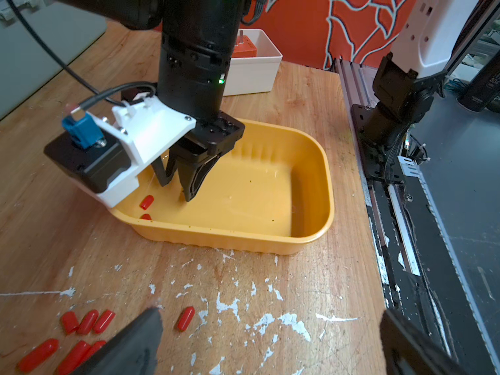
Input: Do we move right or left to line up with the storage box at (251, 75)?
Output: left
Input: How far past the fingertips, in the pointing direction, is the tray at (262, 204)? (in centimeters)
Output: 21.2 centimeters
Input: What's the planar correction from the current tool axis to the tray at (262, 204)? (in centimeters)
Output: left: 0.6 centimeters, down: 6.9 centimeters
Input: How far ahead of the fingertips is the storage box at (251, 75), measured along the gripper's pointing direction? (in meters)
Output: 0.416 meters
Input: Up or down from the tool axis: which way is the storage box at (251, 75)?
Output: up
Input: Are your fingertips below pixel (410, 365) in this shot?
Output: no
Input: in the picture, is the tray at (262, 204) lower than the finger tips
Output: no
